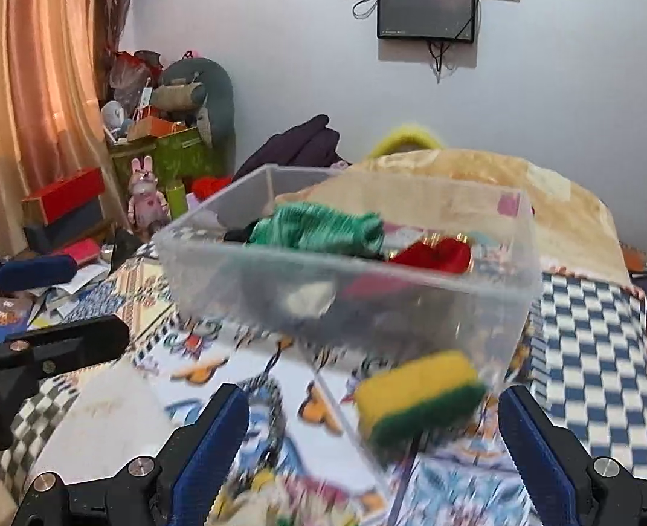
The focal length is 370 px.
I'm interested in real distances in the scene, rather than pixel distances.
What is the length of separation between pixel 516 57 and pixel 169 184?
4.501 feet

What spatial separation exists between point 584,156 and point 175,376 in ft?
5.455

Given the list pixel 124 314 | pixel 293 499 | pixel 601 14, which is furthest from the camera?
pixel 601 14

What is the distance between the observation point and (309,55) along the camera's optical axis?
152.9 cm

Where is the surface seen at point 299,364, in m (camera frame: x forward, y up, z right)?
(0.239, -0.066, -0.017)

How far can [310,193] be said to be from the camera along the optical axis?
0.367m

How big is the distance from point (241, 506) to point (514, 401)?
12.6cm

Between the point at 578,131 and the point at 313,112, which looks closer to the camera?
the point at 578,131

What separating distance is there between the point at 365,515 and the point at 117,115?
2122 mm

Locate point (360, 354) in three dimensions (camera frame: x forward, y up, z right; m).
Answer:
(0.237, -0.059, 0.024)

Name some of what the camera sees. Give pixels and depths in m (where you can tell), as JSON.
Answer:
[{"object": "yellow-and-green sponge", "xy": [418, 393], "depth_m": 0.166}, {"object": "clear plastic bin", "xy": [503, 282]}]

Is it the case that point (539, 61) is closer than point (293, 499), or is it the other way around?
point (293, 499)

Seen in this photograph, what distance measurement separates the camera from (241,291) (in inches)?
9.78

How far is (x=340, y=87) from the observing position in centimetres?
155.4

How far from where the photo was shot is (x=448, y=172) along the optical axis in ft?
2.634

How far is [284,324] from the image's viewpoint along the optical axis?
0.829 feet

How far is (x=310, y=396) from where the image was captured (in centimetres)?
21.5

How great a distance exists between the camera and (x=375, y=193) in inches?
13.38
